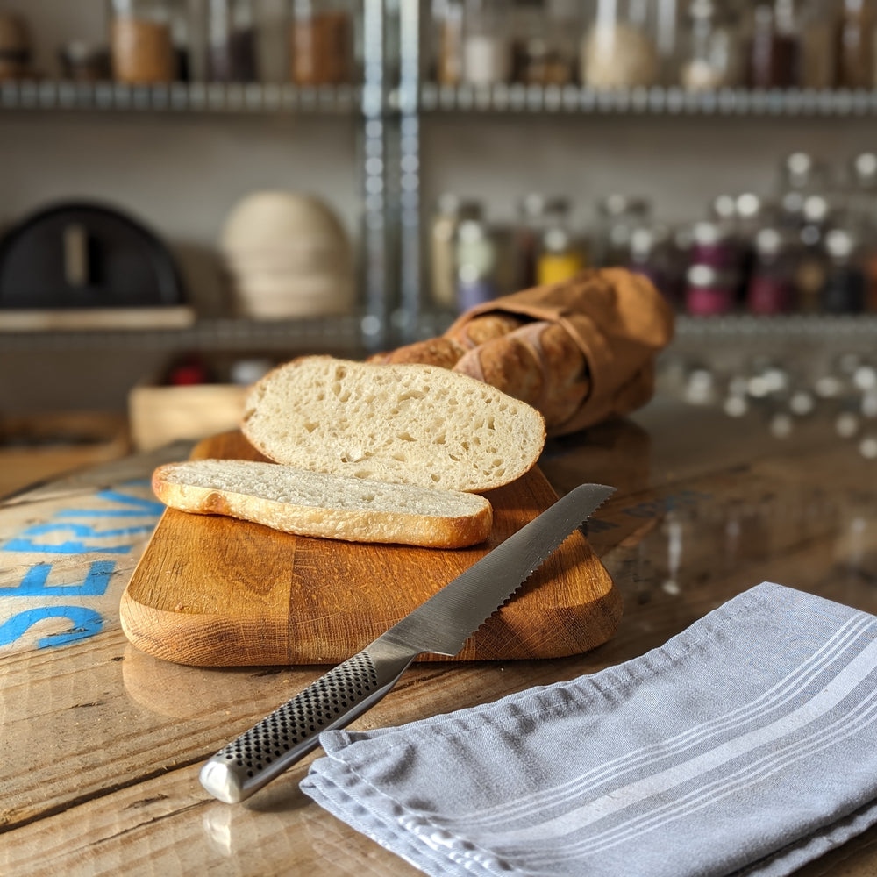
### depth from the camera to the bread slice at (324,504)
82.1 cm

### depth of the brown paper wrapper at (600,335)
110.2 cm

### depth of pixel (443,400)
93.3 cm

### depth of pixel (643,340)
117.3 cm

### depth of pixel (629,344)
115.5 cm

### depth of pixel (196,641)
71.5 cm

